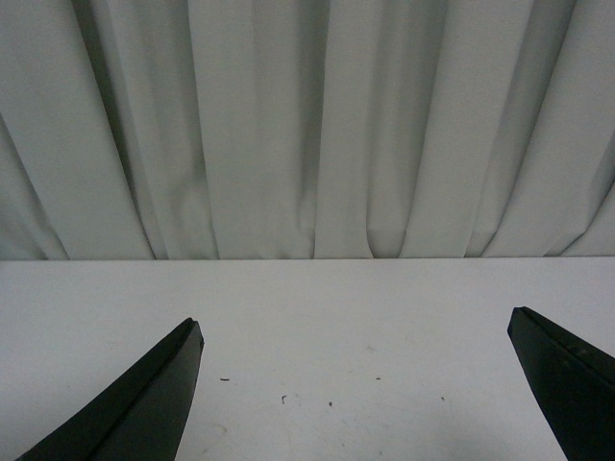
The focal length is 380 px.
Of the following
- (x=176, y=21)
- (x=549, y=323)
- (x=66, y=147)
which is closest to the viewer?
(x=549, y=323)

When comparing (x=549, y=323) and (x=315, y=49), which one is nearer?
(x=549, y=323)

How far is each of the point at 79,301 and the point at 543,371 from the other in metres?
0.549

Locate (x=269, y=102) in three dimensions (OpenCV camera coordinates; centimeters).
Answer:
(-4.2, -14.7, 42.2)

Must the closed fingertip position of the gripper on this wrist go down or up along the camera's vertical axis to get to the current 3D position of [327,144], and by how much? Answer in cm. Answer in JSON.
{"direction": "up", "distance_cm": 12.7}

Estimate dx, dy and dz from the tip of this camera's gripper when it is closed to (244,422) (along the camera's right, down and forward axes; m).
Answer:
(-0.066, 0.151, 0.252)

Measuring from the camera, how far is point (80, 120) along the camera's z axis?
17.37 inches

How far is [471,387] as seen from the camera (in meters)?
0.384

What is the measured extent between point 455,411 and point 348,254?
262 mm

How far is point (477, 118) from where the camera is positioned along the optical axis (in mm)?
419

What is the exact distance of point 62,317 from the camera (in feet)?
1.561

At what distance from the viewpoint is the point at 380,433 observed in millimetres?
342

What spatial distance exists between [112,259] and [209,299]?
0.623 feet

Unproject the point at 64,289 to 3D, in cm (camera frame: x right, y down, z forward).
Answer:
(-33.4, 7.5, 52.2)

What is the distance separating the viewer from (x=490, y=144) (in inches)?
17.22

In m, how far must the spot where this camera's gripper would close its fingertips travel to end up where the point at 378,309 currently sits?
0.398

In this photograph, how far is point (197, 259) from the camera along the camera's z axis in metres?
0.580

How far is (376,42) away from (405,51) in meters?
0.043

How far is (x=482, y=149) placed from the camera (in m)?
0.441

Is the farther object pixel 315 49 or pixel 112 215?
pixel 112 215

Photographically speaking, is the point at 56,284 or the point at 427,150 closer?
the point at 427,150

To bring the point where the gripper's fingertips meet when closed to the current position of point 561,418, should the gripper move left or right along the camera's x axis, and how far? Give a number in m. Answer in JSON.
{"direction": "right", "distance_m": 0.046}

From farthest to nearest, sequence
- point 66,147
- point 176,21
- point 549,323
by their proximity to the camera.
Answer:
point 66,147, point 176,21, point 549,323

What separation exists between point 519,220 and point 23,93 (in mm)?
627

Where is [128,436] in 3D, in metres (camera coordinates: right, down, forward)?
(-0.034, 0.038, 0.071)

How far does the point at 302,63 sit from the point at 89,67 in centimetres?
23.5

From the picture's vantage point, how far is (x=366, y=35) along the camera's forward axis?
1.222ft
